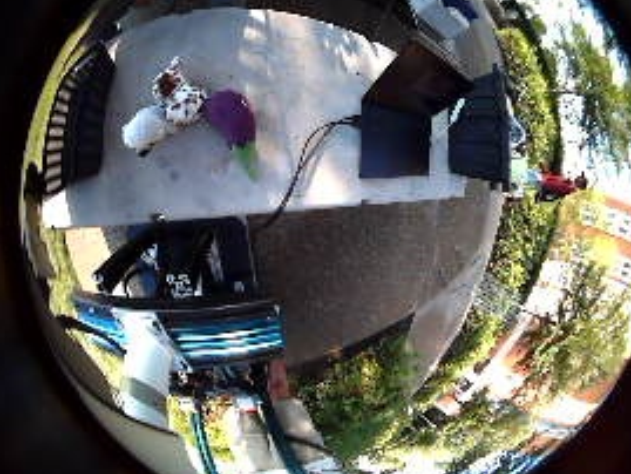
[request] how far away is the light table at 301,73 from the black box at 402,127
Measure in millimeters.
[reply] 375 mm
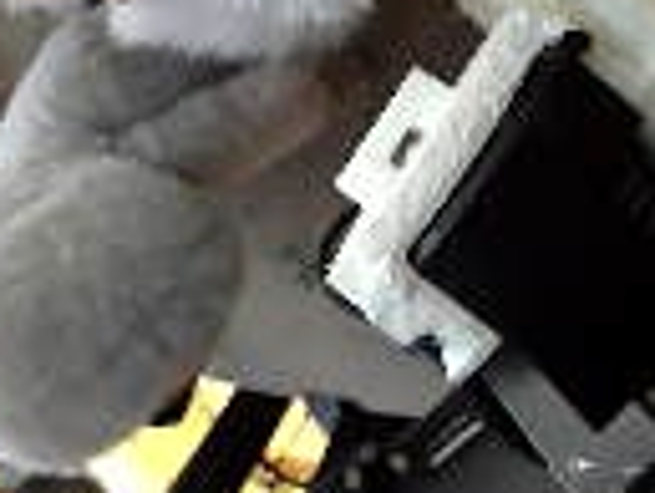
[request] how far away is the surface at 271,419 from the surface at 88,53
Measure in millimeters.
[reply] 385 mm
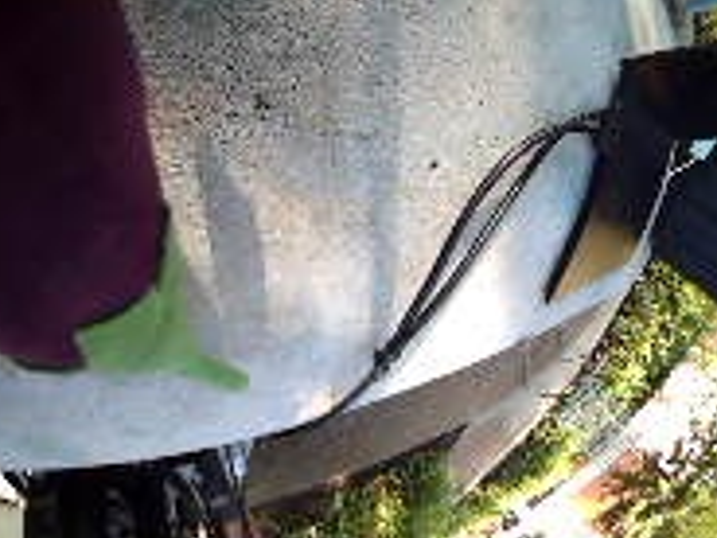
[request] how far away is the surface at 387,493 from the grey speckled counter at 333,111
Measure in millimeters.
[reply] 2021 mm
